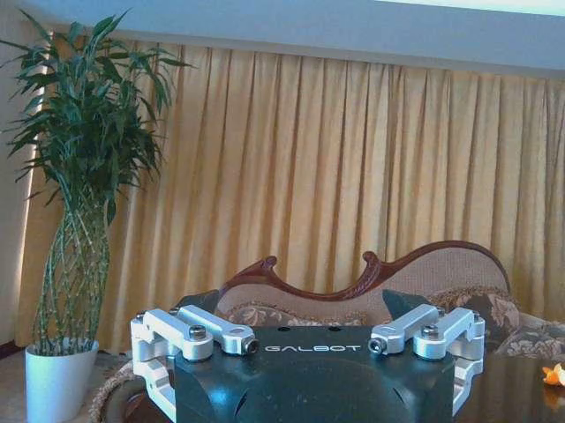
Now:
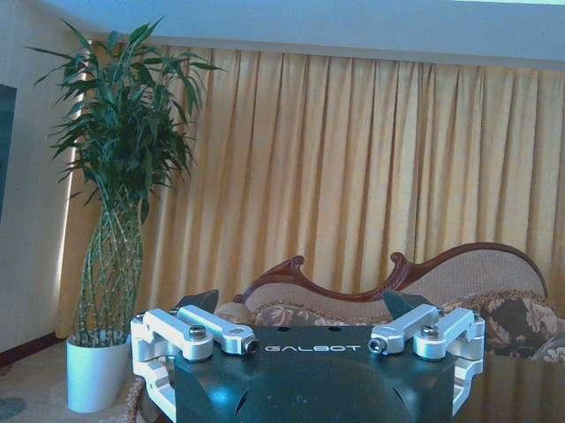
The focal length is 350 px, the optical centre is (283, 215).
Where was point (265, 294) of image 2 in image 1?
[237, 296]
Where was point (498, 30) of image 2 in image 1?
[463, 35]
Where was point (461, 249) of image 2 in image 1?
[430, 248]
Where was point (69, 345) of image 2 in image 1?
[28, 354]
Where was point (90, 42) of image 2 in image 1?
[51, 34]
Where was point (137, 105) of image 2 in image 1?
[102, 101]
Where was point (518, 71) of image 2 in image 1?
[482, 75]
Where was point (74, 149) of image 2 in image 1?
[33, 146]
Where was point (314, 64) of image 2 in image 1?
[287, 64]
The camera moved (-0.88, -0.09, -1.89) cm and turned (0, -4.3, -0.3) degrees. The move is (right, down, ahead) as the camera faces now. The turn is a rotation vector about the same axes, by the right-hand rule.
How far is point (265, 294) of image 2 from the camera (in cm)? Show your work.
In image 1: (237, 296)
Lens distortion: small
With the camera's turn undone = (237, 296) rotated by (0, 4.3, 0.3) degrees = (263, 295)
Parallax in x = 263 - 265 = -2 px, too small to triangulate
Estimated depth: about 193.2 cm
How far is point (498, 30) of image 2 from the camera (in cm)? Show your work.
In image 1: (463, 35)
Lens distortion: small
With the camera's turn undone = (463, 35) rotated by (0, 4.3, 0.3) degrees = (499, 28)
Parallax in y = 28 - 30 = -2 px, too small to triangulate
Estimated depth: about 197.2 cm
